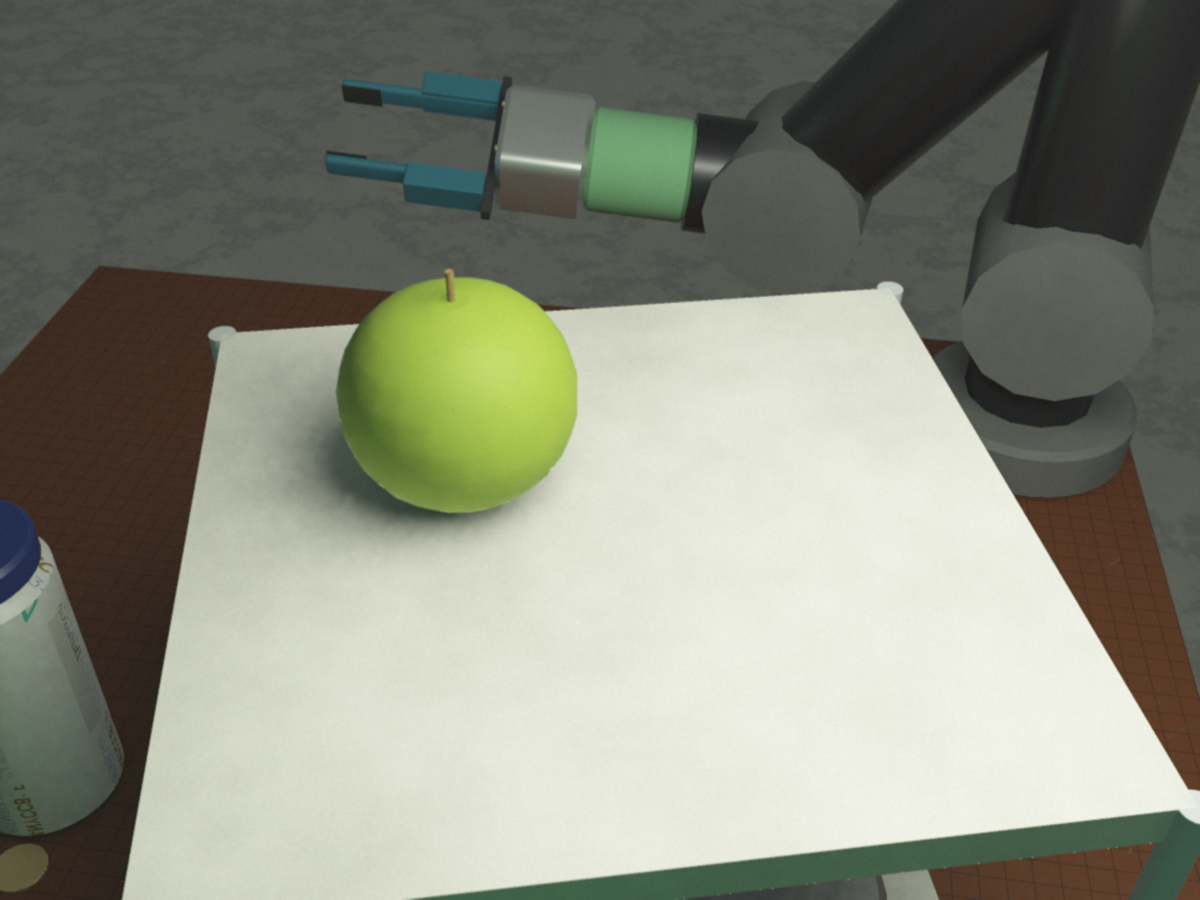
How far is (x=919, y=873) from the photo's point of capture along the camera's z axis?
0.54 meters

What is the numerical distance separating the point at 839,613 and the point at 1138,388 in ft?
6.49

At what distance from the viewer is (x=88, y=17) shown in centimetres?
349.5

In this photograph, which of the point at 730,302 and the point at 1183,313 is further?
the point at 1183,313

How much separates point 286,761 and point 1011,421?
537mm

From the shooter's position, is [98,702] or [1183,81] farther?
[1183,81]

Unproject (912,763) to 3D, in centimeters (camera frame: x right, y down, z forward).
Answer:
(8.4, 8.4, 33.9)

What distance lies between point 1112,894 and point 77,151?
9.269 ft

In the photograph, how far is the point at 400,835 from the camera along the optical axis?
0.32 meters

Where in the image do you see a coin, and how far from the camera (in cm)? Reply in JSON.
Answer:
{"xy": [22, 868], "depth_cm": 55.2}

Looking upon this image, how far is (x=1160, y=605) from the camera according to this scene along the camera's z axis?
0.68 m

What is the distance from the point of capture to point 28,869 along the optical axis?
1.811 feet

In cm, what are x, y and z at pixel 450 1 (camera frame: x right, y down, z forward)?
(-42.6, -127.9, 360.9)

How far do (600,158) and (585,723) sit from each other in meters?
0.51

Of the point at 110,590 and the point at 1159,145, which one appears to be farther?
the point at 110,590

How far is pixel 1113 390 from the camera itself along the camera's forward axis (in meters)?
0.78

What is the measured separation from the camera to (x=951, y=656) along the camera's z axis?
36.9 cm

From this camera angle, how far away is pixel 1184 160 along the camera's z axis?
9.331 feet
